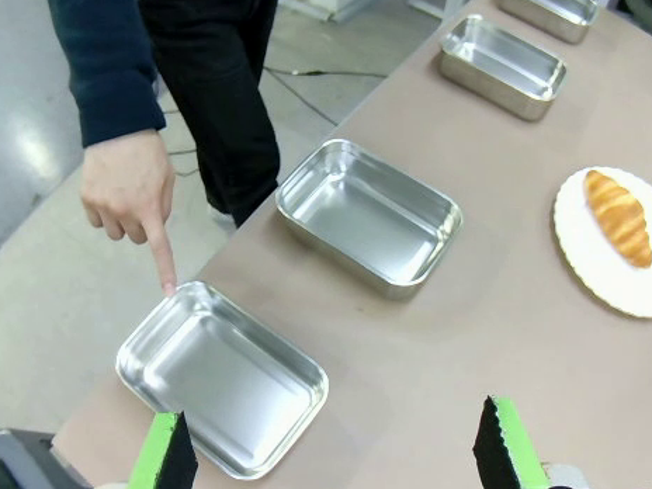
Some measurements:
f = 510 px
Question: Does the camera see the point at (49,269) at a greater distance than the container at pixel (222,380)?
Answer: Yes

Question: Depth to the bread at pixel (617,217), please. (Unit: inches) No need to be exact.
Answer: 23 in

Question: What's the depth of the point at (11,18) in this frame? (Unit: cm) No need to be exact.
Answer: 234 cm

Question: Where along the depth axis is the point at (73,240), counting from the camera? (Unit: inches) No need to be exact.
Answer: 64 in

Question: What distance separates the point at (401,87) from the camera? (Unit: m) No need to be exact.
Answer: 0.72 m

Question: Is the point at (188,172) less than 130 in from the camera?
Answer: Yes

